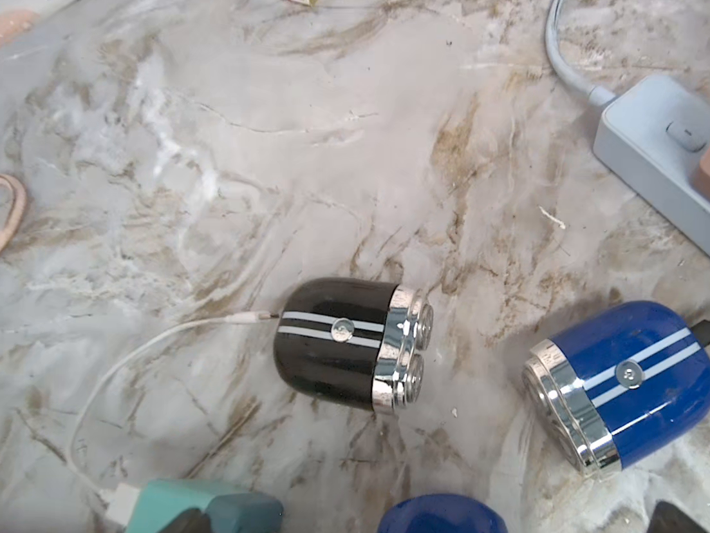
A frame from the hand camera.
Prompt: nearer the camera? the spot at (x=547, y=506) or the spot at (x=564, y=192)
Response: spot at (x=547, y=506)

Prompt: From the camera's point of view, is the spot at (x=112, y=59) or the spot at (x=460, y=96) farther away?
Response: spot at (x=112, y=59)

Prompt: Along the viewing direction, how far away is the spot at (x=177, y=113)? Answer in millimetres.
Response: 321

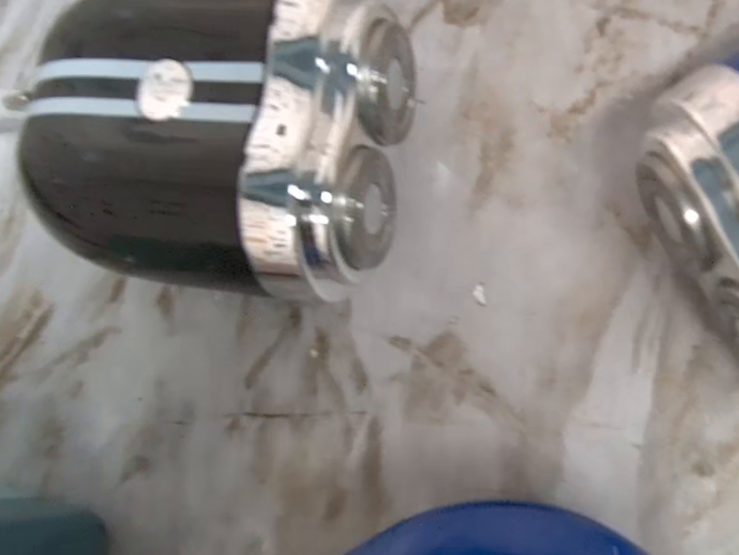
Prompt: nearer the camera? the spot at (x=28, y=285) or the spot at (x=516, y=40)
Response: spot at (x=516, y=40)

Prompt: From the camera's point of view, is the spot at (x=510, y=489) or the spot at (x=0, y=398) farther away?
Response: spot at (x=0, y=398)

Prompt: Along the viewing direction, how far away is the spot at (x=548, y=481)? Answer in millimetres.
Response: 110

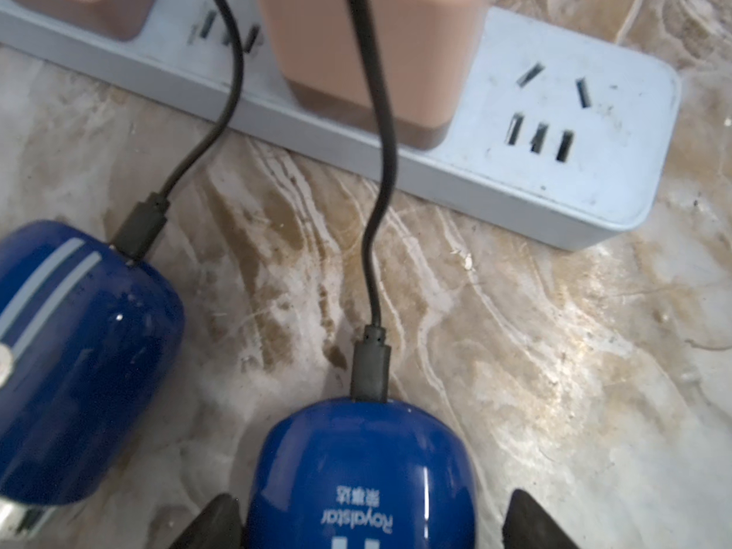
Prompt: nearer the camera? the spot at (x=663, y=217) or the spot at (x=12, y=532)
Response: spot at (x=12, y=532)

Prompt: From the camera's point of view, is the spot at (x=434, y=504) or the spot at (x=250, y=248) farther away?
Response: spot at (x=250, y=248)

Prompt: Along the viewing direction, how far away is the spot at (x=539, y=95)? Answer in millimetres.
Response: 99

